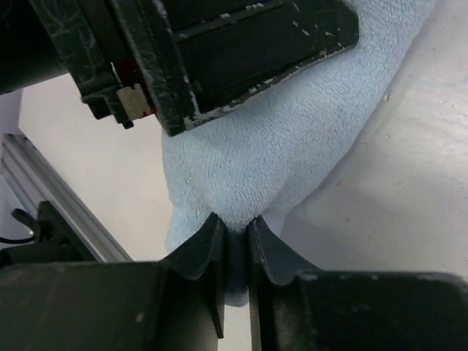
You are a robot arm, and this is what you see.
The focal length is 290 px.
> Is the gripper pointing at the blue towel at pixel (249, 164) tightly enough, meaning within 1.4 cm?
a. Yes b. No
b
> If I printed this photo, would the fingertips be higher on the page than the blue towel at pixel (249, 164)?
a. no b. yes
a
